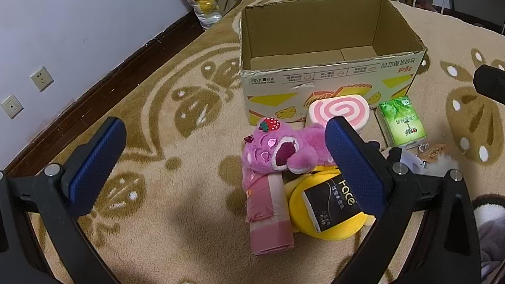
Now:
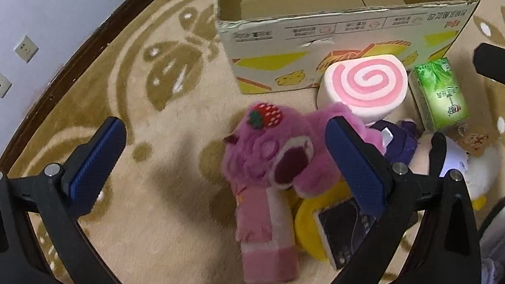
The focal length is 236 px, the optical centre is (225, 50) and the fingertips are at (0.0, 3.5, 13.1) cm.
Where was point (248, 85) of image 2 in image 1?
[256, 117]
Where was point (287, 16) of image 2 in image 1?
[284, 68]
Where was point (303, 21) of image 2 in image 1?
[293, 71]
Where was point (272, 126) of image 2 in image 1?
[274, 130]
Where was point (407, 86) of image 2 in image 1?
[370, 116]
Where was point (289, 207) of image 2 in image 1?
[285, 195]
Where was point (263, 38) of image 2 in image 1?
[269, 82]
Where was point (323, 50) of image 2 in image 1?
[307, 91]
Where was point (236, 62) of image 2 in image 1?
[250, 98]
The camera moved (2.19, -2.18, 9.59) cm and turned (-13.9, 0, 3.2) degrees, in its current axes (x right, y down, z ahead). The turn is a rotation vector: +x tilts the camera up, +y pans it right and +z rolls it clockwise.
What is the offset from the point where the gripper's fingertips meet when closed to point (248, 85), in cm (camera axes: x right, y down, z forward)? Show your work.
Same point in image 1: (256, 117)
Lens distortion: too large to triangulate
Depth ≈ 22.2 cm
Right of the camera = (x − centre x) × depth ÷ focal length = (248 − 225) × 22.2 ÷ 236 = 2.2 cm
Down from the camera = (y − centre y) × depth ÷ focal length = (85 − 50) × 22.2 ÷ 236 = 3.3 cm
Offset = (right, down, depth) − fingertips = (2.2, 3.3, 22.2) − (0.0, 3.5, 13.1) = (2.2, -0.2, 9.1) cm
Would closing now pinch that exact spot? no
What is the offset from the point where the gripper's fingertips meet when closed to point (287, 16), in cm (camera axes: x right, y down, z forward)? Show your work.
Same point in image 1: (284, 68)
Lens distortion: small
Corrected for the turn = (284, 68) rotated by (13.9, 0, -3.2) degrees = (284, 7)
Parallax in y = 7 − 16 = -9 px, too small to triangulate
Depth ≈ 14.4 cm
Right of the camera = (x − centre x) × depth ÷ focal length = (287 − 225) × 14.4 ÷ 236 = 3.8 cm
Down from the camera = (y − centre y) × depth ÷ focal length = (16 − 50) × 14.4 ÷ 236 = -2.1 cm
Offset = (right, down, depth) − fingertips = (3.8, -2.1, 14.4) − (0.0, 3.5, 13.1) = (3.8, -5.6, 1.3) cm
Would closing now pinch that exact spot? no
